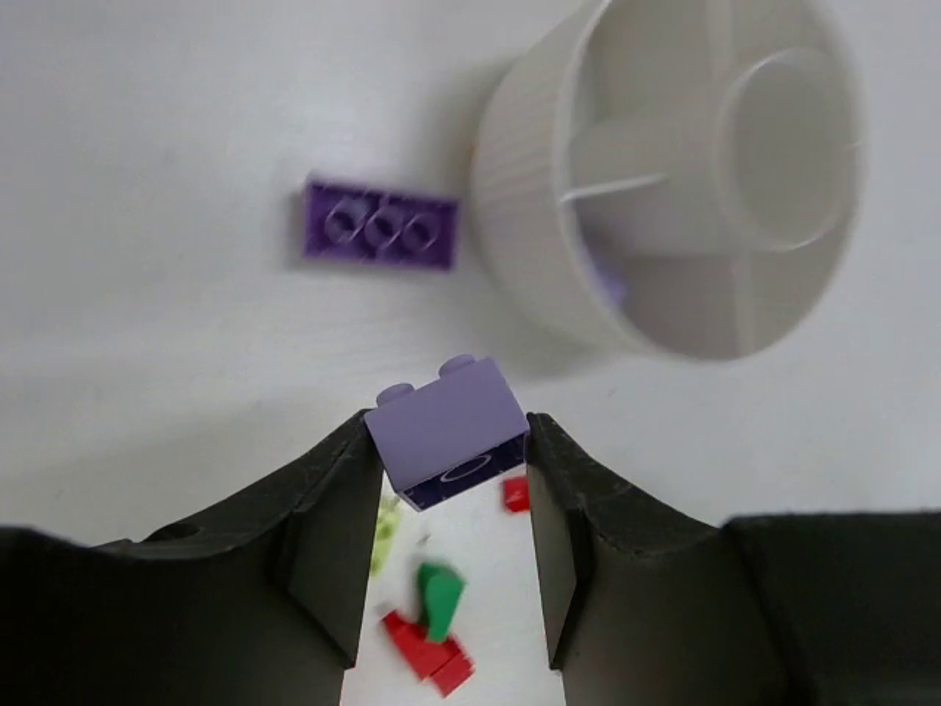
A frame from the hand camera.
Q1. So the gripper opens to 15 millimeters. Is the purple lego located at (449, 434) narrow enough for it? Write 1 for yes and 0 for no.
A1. 0

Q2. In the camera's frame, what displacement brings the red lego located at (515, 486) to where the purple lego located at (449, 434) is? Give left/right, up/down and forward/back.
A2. Left: 26 millimeters / up: 46 millimeters / back: 158 millimeters.

